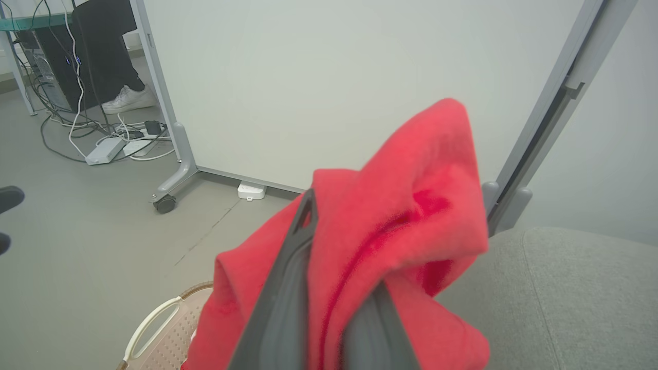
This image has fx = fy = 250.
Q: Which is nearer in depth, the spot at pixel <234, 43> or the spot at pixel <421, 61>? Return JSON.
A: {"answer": "spot at pixel <421, 61>"}
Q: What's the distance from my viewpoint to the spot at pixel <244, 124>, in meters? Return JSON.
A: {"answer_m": 0.751}
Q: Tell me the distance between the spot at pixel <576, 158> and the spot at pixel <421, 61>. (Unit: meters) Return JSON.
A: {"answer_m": 0.415}
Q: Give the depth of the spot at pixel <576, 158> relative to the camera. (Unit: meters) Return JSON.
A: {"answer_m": 0.541}
